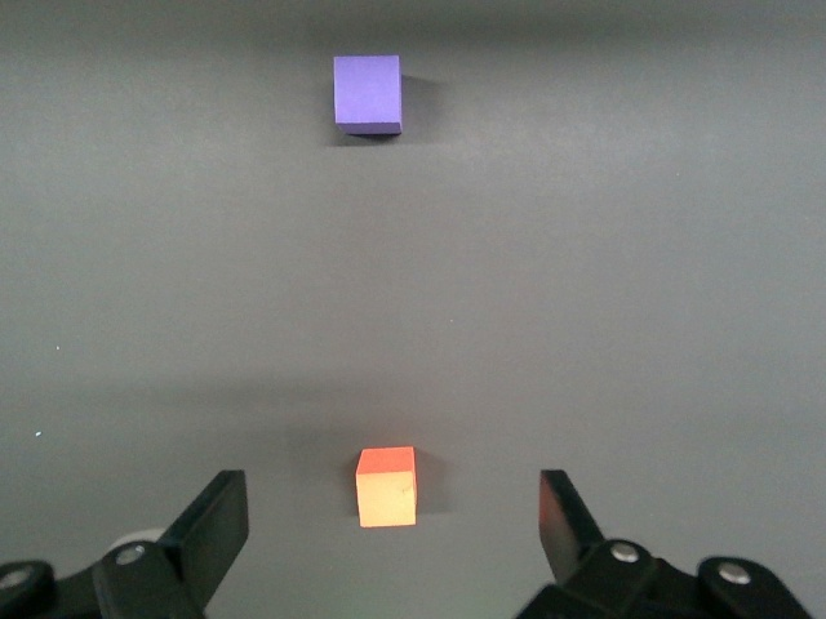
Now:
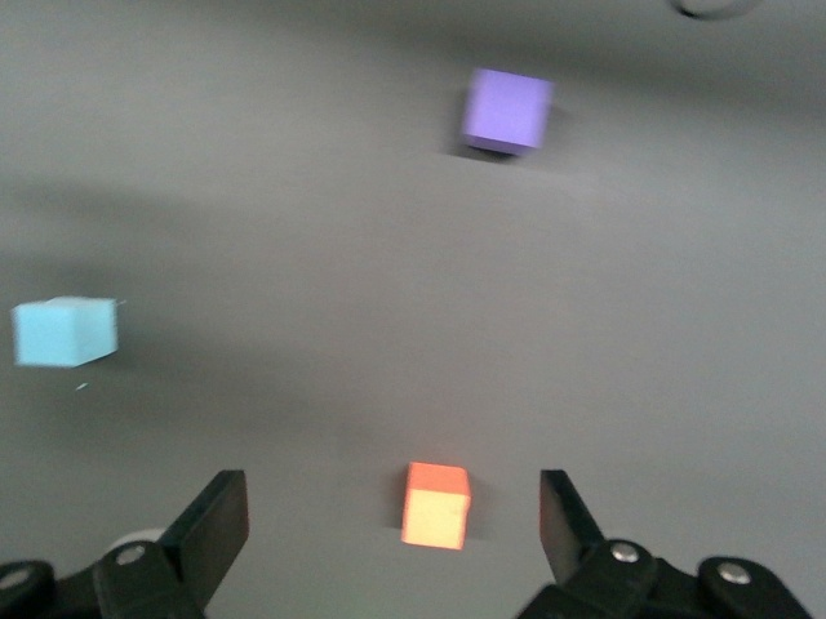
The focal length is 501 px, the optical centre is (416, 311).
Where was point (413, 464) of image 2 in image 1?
[362, 451]
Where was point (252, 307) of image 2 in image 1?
[176, 327]
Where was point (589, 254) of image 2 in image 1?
[486, 216]
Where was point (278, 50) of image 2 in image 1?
[148, 79]
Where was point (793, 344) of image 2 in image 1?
[709, 267]
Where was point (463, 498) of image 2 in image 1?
[412, 475]
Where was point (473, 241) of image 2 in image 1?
[371, 225]
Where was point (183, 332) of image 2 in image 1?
[118, 362]
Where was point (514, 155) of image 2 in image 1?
[394, 134]
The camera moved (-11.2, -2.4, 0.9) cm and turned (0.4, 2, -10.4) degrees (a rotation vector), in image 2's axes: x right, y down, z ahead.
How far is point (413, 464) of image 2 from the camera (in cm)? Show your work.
Same point in image 1: (362, 451)
Lens distortion: small
Corrected for the turn = (362, 451) rotated by (-0.4, -2, 10.4) degrees = (319, 442)
Disparity in x = 319 - 413 = -94 px
Pixels from centre = 319 - 416 = -97 px
Depth = (focal length × move right - pixels from centre × move ahead) / disparity = (501 × (-11.2) - (-97) × 0.9) / (-94) = (-5611.2 - (-87.3)) / (-94) = -5523.9 / (-94) = 58.8 cm
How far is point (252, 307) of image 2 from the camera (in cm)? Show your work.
Same point in image 1: (176, 327)
Lens distortion: small
Corrected for the turn = (176, 327) rotated by (-0.4, -2, 10.4) degrees = (155, 285)
Disparity in x = 155 - 252 = -97 px
Pixels from centre = 155 - 416 = -261 px
Depth = (focal length × move right - pixels from centre × move ahead) / disparity = (501 × (-11.2) - (-261) × 0.9) / (-97) = (-5611.2 - (-234.9)) / (-97) = -5376.3 / (-97) = 55.4 cm
